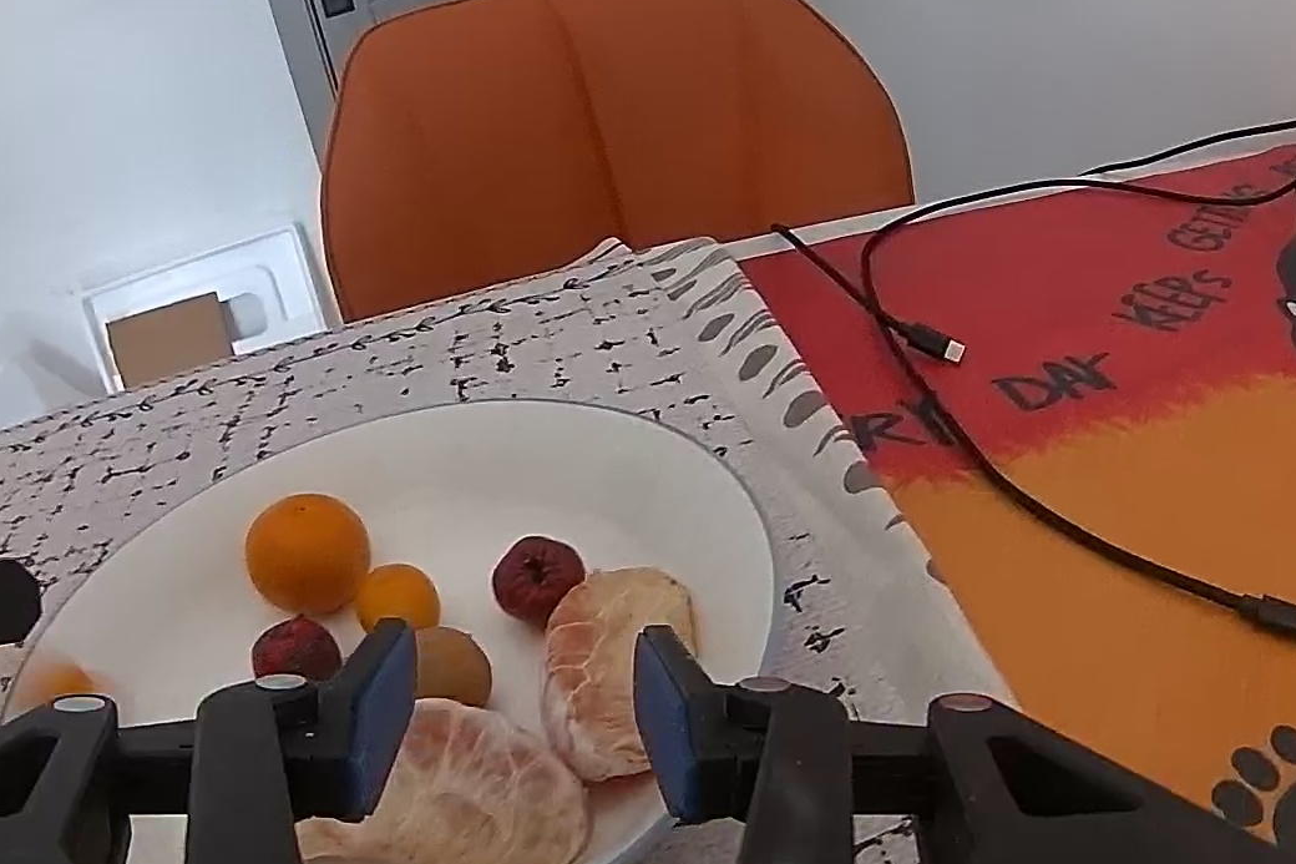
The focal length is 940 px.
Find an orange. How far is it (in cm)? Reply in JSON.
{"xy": [309, 544], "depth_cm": 26.8}
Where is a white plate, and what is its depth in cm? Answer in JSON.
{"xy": [447, 488], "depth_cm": 29.5}
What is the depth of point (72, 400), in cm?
166.7
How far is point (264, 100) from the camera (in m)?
1.580
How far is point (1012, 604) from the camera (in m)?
0.225
